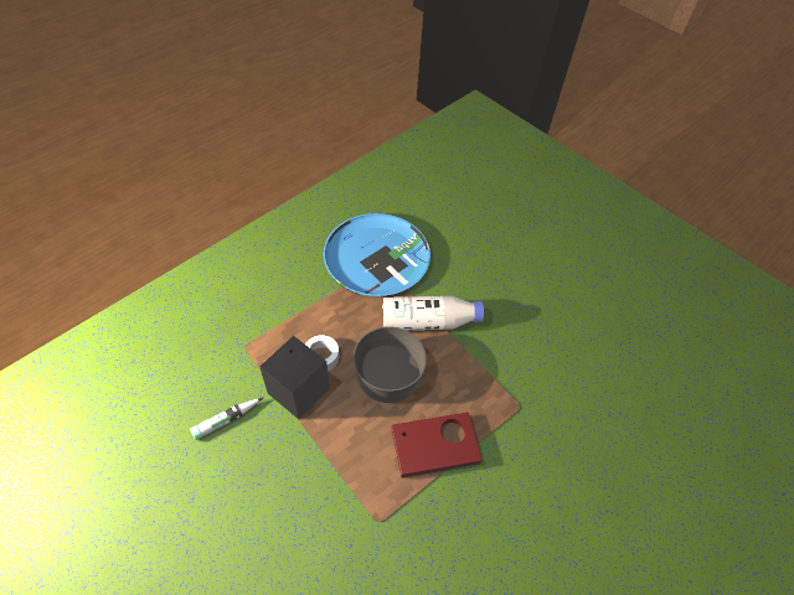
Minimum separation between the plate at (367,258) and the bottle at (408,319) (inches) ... 0.6
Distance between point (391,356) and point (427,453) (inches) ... 5.9
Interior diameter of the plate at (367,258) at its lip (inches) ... 6.5
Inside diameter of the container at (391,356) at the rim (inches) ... 3.7
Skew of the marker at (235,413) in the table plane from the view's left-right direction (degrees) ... 33
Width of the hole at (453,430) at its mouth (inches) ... 1.3
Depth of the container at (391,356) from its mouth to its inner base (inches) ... 1.6
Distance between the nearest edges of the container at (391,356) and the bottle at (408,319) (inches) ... 0.5
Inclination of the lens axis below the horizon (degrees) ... 55
